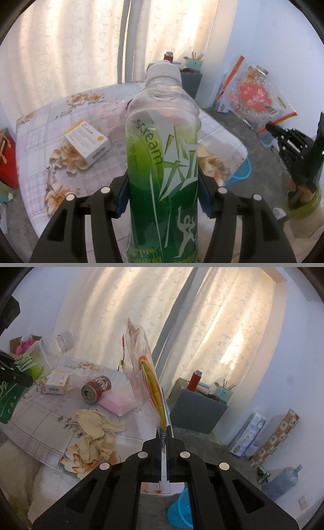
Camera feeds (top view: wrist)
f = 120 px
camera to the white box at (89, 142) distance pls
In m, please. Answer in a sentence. Along the camera's viewing axis, the white box at (89, 142) is 0.226 meters out.
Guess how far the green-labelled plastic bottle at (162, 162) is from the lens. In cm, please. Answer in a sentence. The depth of the green-labelled plastic bottle at (162, 162) is 7.5 centimeters.
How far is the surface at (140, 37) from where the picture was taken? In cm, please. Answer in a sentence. The distance from the camera to the surface at (140, 37) is 73.0 centimeters.
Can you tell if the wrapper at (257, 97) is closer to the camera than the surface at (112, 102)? yes
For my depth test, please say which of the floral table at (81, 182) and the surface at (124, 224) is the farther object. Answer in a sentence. Of the floral table at (81, 182) and the surface at (124, 224), the one with the larger depth is the floral table at (81, 182).
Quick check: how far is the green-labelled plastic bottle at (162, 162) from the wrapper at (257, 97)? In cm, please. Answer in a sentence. From the green-labelled plastic bottle at (162, 162) to the wrapper at (257, 97) it is 21.7 centimeters.
